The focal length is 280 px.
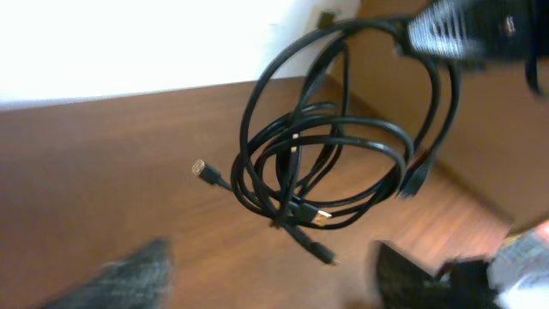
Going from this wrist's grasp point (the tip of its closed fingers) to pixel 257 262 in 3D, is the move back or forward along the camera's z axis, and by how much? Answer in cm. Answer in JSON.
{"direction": "forward", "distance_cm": 38.5}

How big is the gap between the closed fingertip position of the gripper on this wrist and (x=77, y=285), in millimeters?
416

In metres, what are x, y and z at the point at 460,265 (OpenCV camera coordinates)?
(0.286, 0.171, 0.426)

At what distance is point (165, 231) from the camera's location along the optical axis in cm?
47.1

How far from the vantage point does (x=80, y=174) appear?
499 mm

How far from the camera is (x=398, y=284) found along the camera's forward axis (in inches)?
3.13

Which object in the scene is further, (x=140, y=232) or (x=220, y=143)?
(x=220, y=143)

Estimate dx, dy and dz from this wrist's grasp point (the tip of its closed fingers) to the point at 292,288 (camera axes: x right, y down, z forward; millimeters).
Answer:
(30, 190, 369)

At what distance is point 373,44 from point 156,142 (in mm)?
830

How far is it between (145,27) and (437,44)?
0.63 meters

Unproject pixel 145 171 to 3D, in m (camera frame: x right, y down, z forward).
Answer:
(-0.255, 0.032, 0.546)

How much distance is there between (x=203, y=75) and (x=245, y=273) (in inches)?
22.21

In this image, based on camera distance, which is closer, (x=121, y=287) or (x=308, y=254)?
(x=121, y=287)

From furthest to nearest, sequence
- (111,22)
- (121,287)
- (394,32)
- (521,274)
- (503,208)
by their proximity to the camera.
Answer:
1. (503,208)
2. (111,22)
3. (521,274)
4. (394,32)
5. (121,287)

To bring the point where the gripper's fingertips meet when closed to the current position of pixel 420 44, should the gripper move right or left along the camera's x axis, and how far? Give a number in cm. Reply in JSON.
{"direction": "right", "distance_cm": 8.9}

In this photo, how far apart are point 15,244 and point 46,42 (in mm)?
372

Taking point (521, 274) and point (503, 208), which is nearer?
point (521, 274)

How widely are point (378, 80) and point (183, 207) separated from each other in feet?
2.78

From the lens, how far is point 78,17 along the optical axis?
0.53 metres

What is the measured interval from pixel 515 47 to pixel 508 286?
34.1 centimetres

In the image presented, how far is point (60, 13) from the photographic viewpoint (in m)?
0.51

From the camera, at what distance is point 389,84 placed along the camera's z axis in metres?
1.00

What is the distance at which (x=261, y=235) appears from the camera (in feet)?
1.71

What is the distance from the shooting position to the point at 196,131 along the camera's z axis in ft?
2.20

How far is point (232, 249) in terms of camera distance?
0.48 metres

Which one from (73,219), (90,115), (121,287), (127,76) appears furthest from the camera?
(127,76)

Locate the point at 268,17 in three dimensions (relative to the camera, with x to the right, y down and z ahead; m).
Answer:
(-0.020, -0.394, 0.796)
